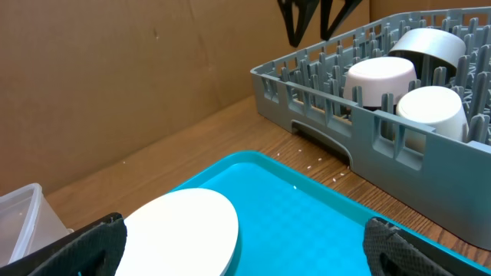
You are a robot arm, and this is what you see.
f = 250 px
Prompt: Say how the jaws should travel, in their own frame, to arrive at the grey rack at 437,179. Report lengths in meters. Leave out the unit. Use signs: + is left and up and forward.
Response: -0.19, -0.07, 0.13

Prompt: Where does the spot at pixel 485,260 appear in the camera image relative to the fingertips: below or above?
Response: Below

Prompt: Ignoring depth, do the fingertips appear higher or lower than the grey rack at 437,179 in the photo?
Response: Lower

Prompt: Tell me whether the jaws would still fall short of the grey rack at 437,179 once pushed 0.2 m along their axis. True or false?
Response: False

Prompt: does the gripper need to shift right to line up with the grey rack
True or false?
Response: True

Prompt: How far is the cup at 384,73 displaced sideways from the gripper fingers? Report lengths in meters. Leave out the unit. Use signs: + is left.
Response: -0.20

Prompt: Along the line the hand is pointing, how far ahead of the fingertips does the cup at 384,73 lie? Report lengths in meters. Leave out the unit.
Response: 0.30

